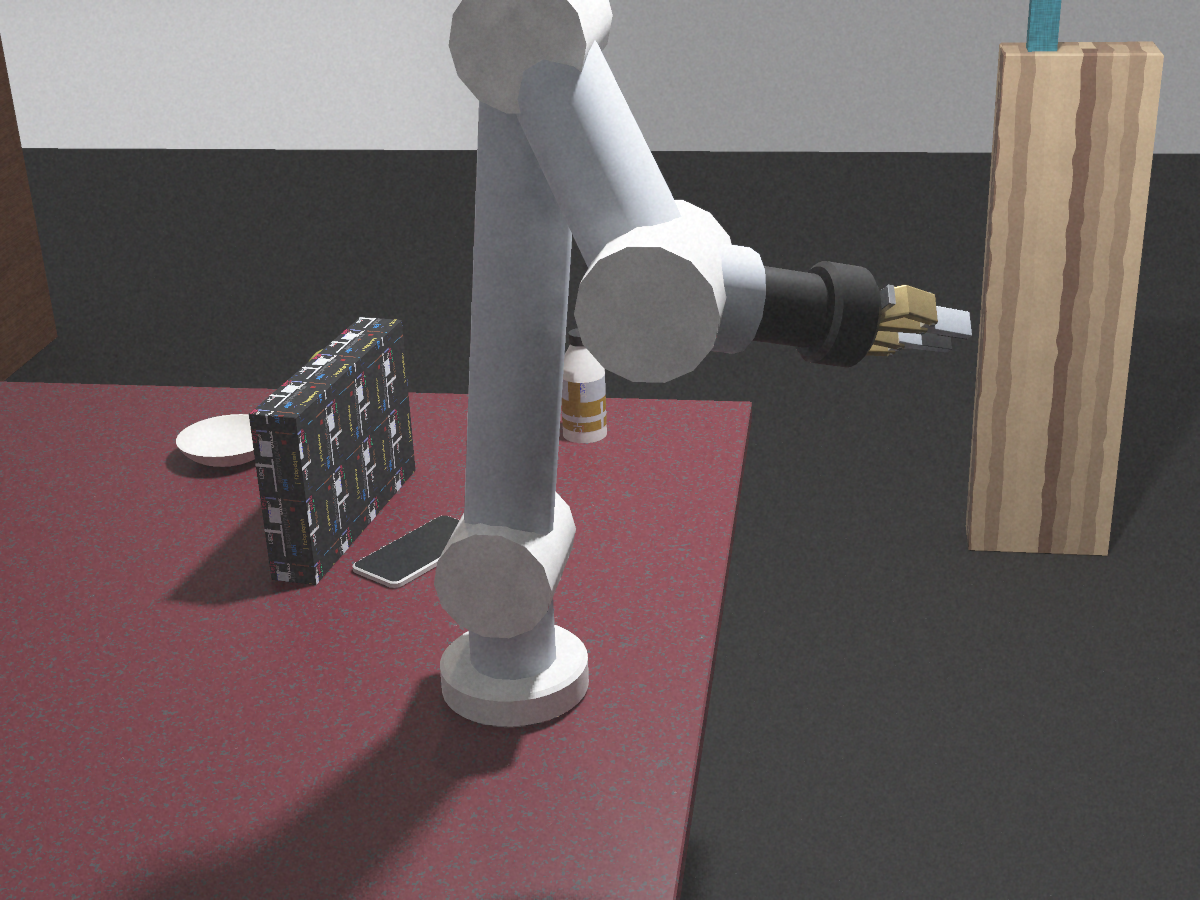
depth check: the spot at (683, 572) vs the spot at (582, 14), which is farther
Answer: The spot at (683, 572).
What distance is the bowl at (218, 441) from the camera at? Report lengths in feet. Round it.
Answer: 7 ft.
What distance is the box at (333, 448) from the camera at? Report lengths in feet. Round it.
Answer: 6 ft.
